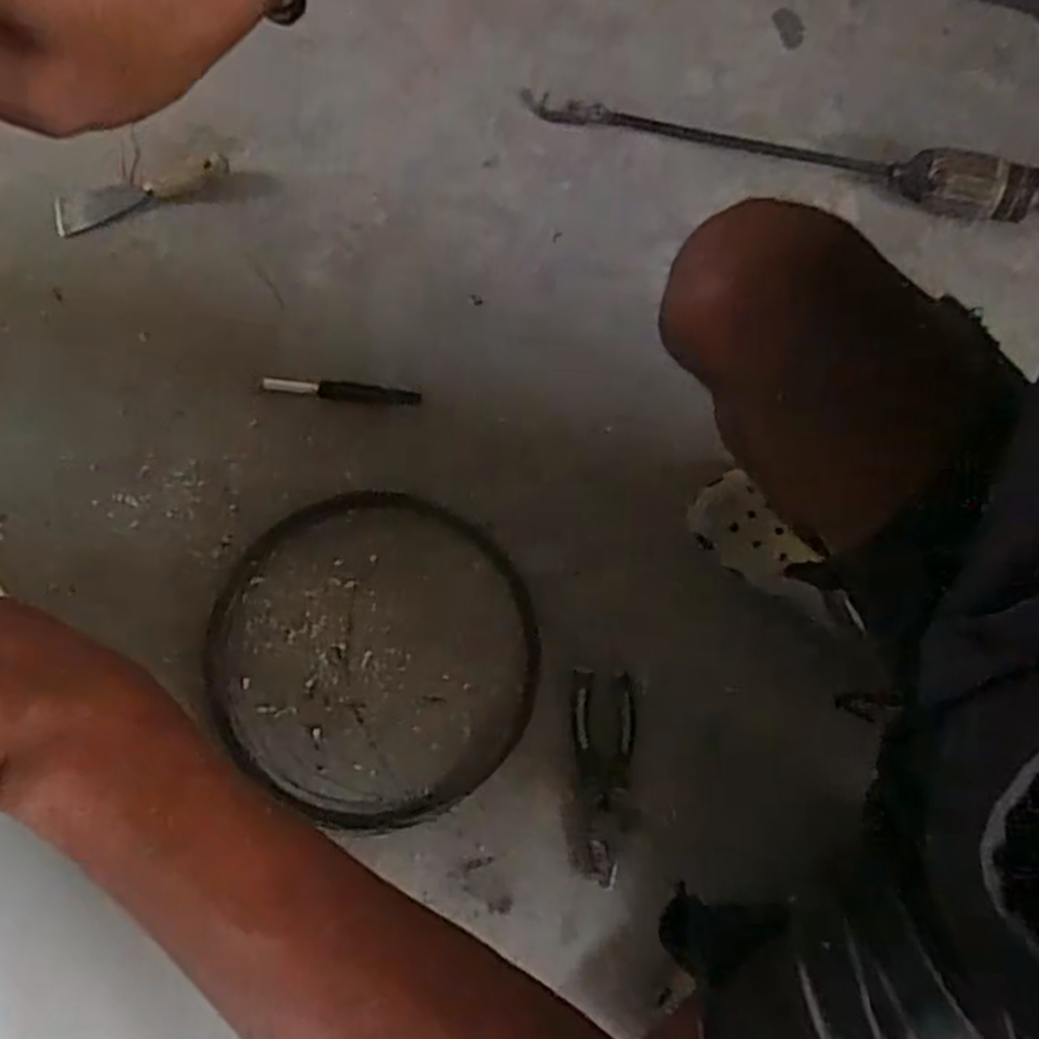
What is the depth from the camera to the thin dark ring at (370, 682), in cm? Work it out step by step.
Opposite edges: (370, 490), (370, 831)
Real size across the line of sight ≈ 30.1 cm
Size in the image = 831 - 490 = 341 px
Focal length ≈ 860 px
Distance from the camera = focal length · real size / size in the image = 860 · 30.1 / 341 = 75.9 cm
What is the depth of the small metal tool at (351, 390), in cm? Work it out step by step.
Opposite edges: (259, 384), (421, 398)
Real size across the line of sight ≈ 15.5 cm
Size in the image = √((421 - 259)² + (398 - 384)²) = 163 px
Distance from the camera = focal length · real size / size in the image = 860 · 15.5 / 163 = 81.8 cm
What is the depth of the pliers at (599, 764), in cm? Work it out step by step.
Opposite edges: (603, 676), (603, 887)
Real size across the line of sight ≈ 17.9 cm
Size in the image = 887 - 676 = 211 px
Distance from the camera = focal length · real size / size in the image = 860 · 17.9 / 211 = 73.0 cm
